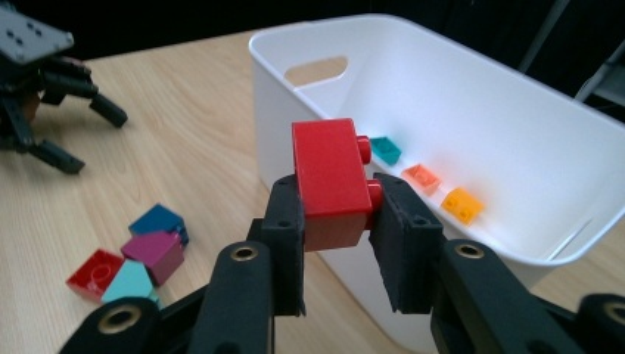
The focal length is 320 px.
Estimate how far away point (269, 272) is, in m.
0.063
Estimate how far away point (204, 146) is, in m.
0.377
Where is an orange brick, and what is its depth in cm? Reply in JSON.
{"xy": [462, 204], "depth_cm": 30.5}
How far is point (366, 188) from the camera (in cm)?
9.3
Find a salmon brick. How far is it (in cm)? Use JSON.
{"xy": [420, 177], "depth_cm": 33.9}
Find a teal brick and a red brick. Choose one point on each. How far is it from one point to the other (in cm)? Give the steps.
Teal brick: pixel (385, 149), depth ≈ 36.6 cm
Red brick: pixel (330, 182), depth ≈ 9.4 cm
Offset in the image plane ≈ 8.6 cm
Depth offset = 36.6 - 9.4 = 27.2 cm
Distance = sqrt(offset in the image plane^2 + depth offset^2) = sqrt(8.6^2 + 27.2^2) = 28.5 cm
